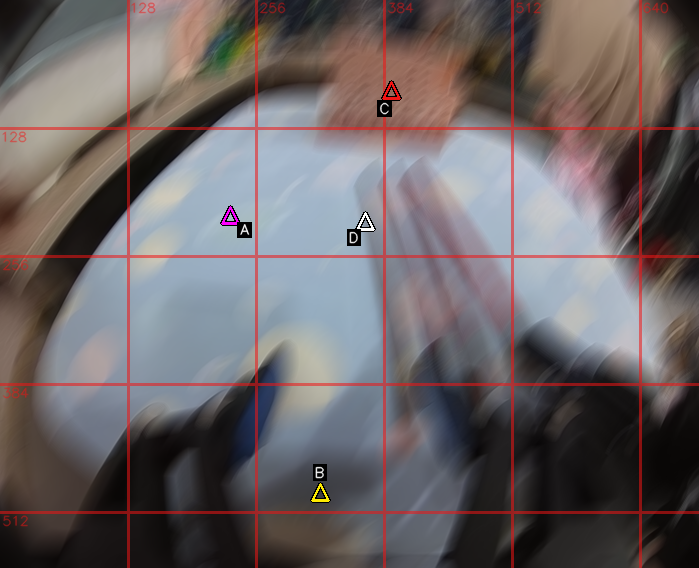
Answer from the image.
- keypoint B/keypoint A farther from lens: keypoint A
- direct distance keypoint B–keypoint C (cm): 39
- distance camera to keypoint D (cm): 22
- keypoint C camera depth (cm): 27
